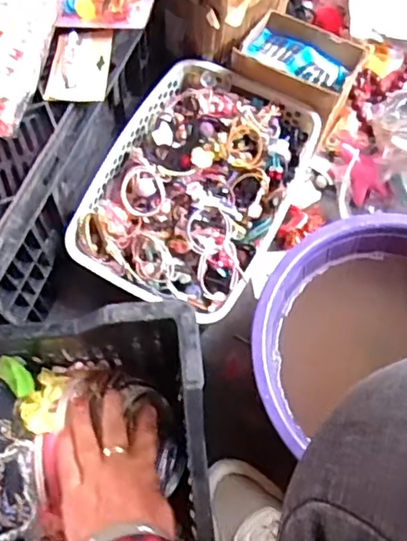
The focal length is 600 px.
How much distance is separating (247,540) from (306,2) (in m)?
0.700

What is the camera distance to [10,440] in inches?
19.65

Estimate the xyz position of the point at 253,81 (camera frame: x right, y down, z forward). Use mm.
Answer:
(59, -226, 708)

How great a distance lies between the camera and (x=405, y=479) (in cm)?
22.8

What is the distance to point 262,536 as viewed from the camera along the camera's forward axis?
579 millimetres

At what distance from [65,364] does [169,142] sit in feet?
0.924

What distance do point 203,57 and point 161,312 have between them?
379mm

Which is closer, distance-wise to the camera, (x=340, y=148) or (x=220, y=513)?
(x=220, y=513)

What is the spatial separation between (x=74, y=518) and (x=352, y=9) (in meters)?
0.719

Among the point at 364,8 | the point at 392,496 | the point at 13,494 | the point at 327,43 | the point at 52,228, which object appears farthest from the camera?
the point at 364,8

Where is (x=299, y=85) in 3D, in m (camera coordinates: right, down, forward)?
(0.110, -0.214, 0.683)

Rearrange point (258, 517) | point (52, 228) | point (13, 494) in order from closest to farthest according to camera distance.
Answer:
point (13, 494), point (258, 517), point (52, 228)

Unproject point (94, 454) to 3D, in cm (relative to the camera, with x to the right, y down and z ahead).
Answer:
(-8.8, 14.8, 49.5)

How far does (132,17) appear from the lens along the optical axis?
1.972 feet

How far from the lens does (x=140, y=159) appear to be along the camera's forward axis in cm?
65.8

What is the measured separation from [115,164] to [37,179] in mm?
145

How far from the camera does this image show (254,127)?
2.237 feet

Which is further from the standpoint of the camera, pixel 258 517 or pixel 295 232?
pixel 295 232

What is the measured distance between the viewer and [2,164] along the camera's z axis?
57.3 centimetres

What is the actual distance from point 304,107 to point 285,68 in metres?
0.050

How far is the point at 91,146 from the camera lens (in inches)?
25.93

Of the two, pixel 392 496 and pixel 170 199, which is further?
pixel 170 199

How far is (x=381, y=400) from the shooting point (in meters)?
0.254
